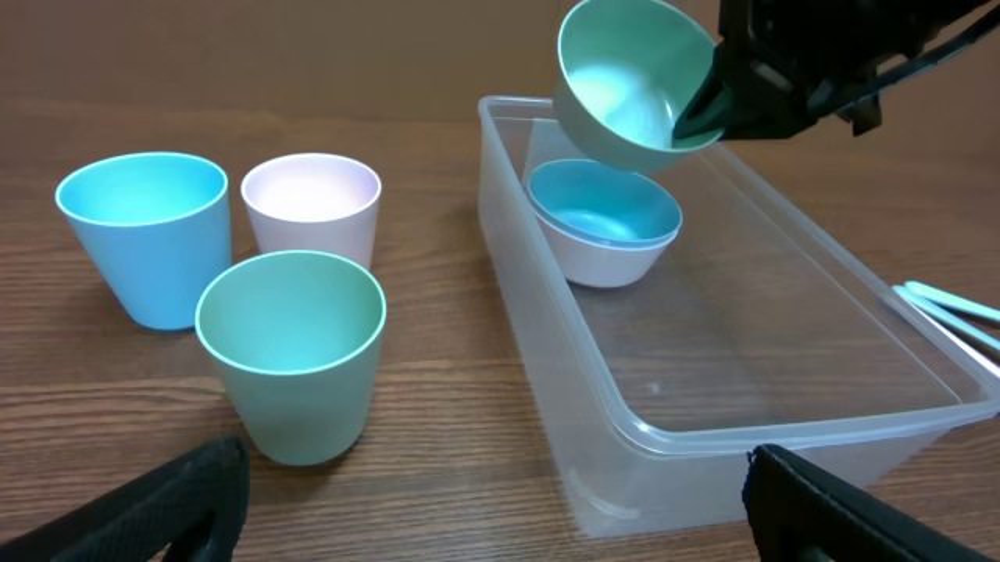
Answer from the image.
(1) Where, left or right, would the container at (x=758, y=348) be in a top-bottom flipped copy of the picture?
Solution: Right.
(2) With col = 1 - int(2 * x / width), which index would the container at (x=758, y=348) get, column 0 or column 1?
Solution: Column 0.
